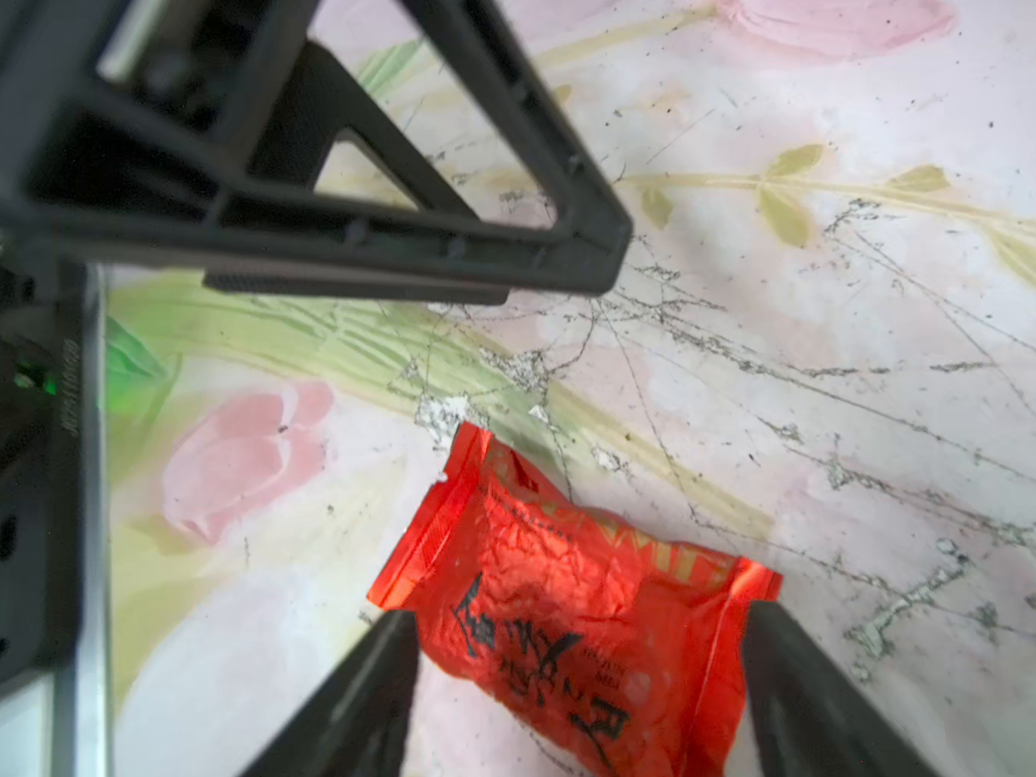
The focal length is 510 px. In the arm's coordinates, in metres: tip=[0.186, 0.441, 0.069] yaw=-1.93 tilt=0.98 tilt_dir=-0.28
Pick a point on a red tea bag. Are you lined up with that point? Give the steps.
Red tea bag: at (563, 565)
Where the gripper would land if lowered straight down: (589, 635)
Gap right in the image ≈ -0.006 m
Gap up in the image ≈ 0.014 m
Image right, in the arm's axes = (cos(yaw), sin(yaw)) = (cos(-1.93), sin(-1.93)) = (-0.352, -0.936)
Image up, in the arm's axes = (-sin(yaw), cos(yaw)) = (0.936, -0.352)
Move = gap right · image right + gap up · image up = -0.006 · (-0.352, -0.936) + 0.014 · (0.936, -0.352) = (0.015, 0.001) m
Target = tip + move = (0.186, 0.441) + (0.015, 0.001) = (0.201, 0.442) m
Distance to move = √(0.015² + 0.001²) = 0.015 m
Lined up (within 0.02 m)? 0.015 < 0.02, so yes
